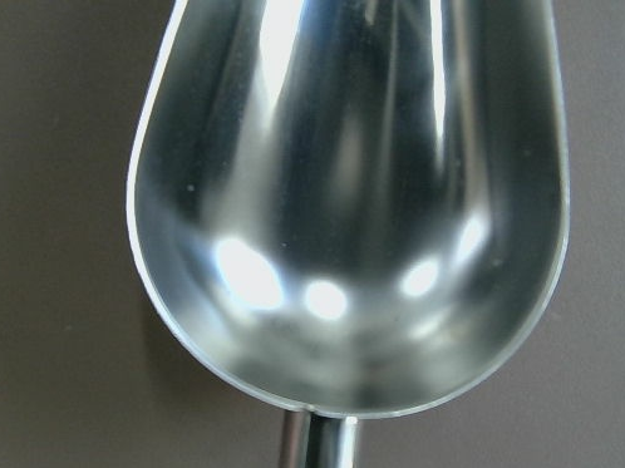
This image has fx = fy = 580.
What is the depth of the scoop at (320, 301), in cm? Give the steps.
Real size ≈ 8.4 cm
Opposite edges: (153, 301), (546, 301)
Apparent size = 546 - 153 = 393 px
Distance = focal length × real size / apparent size = 580 × 8.4 / 393 = 12.4 cm
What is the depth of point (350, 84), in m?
0.13
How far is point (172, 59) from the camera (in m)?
0.12
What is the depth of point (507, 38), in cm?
13.4
